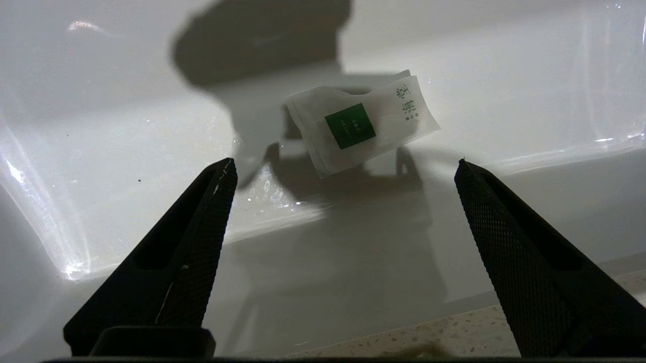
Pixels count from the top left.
(1) Can you measure the spot at pixel (19, 233) to the spot at pixel (76, 40) in cm?
Solution: 13.9 cm
(2) For my depth test, please say which of the spot at pixel (120, 203) and the spot at pixel (76, 40) is the farther object.
Solution: the spot at pixel (120, 203)
(3) In this photo, does the spot at pixel (398, 63) lie less than 60 cm from the point the shot was taken from? Answer yes or no.
Solution: yes
(4) What distance is the spot at pixel (267, 253) from the camera at in cm?
Solution: 25.2 cm
(5) How far from the camera would you say the spot at pixel (23, 17) is in cm?
Solution: 19.7 cm
(6) Camera-to-spot at pixel (19, 233) range in cm?
Solution: 22.6 cm
(7) Check whether the distance from the camera to the spot at pixel (444, 140) is below 61 cm. Answer yes or no.
Solution: yes
